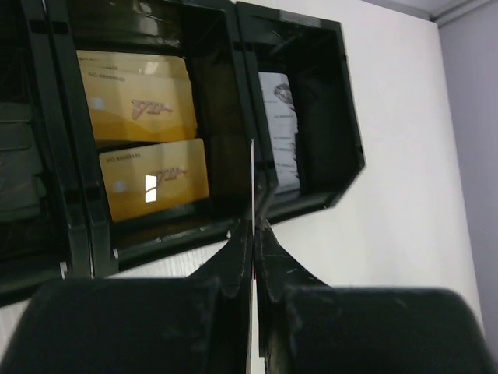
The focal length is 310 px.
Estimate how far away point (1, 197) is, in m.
0.194
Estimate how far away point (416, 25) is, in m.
0.526
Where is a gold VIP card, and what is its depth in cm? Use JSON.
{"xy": [149, 179], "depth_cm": 23.9}
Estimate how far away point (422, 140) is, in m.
0.503
